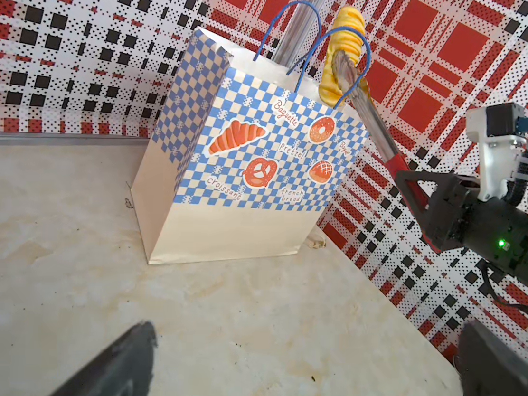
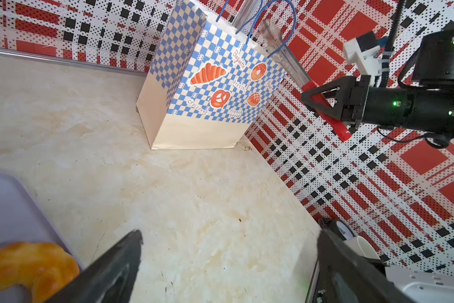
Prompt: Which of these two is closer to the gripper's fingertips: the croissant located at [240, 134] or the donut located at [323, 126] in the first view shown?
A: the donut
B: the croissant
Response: B

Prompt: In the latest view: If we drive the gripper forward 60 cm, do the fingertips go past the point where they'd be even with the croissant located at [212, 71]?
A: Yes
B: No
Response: A

